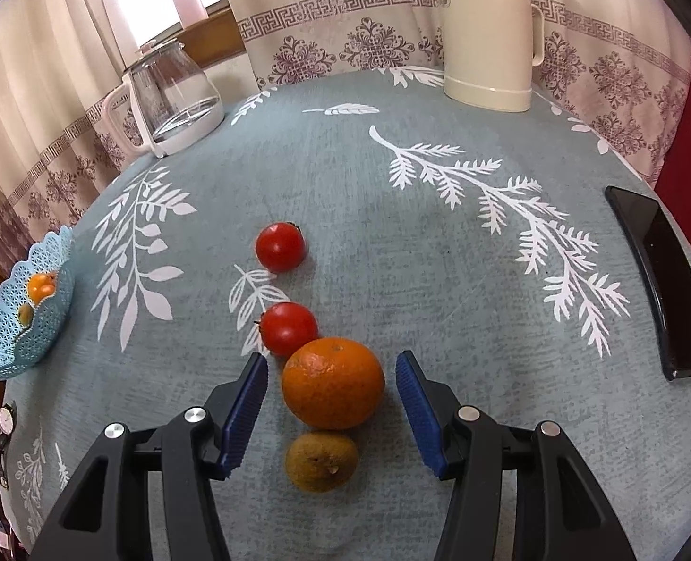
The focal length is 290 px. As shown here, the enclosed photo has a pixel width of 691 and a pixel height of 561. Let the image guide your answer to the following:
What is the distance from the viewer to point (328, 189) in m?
0.217

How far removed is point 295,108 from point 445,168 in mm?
259

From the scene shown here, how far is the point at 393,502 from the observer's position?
8.8cm

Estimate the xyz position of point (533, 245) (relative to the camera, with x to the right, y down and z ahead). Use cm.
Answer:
(11.6, -2.2, 15.1)

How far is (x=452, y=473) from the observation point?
0.061 metres

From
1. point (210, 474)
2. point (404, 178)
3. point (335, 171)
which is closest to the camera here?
point (210, 474)

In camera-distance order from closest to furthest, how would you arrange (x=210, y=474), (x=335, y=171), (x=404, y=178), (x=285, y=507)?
(x=210, y=474)
(x=285, y=507)
(x=404, y=178)
(x=335, y=171)

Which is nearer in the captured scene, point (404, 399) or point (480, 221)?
point (404, 399)

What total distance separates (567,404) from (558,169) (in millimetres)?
199

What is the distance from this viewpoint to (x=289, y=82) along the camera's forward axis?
477 millimetres

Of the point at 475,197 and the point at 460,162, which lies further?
the point at 460,162

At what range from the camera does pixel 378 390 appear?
0.346 feet

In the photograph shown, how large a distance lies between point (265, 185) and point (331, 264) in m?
0.120

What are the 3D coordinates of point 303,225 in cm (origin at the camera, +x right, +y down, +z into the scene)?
(-2.9, -3.8, 19.8)

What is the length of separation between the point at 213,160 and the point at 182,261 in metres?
0.171

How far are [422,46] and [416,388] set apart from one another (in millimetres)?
582

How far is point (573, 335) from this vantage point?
113 mm

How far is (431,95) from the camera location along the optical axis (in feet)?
1.046

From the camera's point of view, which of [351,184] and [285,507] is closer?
[285,507]

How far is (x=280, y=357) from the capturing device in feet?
0.461

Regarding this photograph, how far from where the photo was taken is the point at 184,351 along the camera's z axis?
0.152 metres

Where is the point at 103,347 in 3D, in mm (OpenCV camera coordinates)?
(-189, 52, 164)

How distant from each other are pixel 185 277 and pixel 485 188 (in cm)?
23.0
